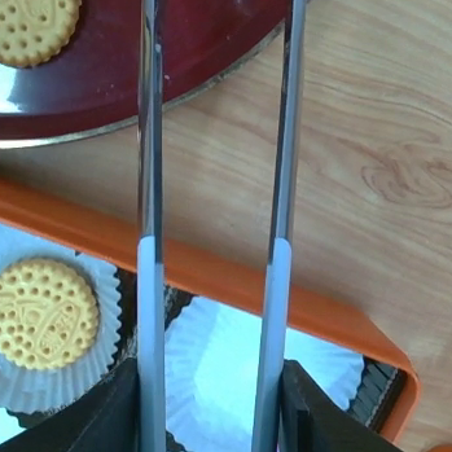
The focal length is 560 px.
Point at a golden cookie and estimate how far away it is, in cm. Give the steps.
Location: (39, 305)
Opposite edges: (41, 259), (41, 368)
Size in pixels = 368 - 259 = 109 px
Real size ~ 4.7 cm
Distance = focal length * real size / size in pixels = 560 * 4.7 / 109 = 24.1 cm
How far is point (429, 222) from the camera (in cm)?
25.7
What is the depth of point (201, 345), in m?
0.25
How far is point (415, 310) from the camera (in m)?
0.27
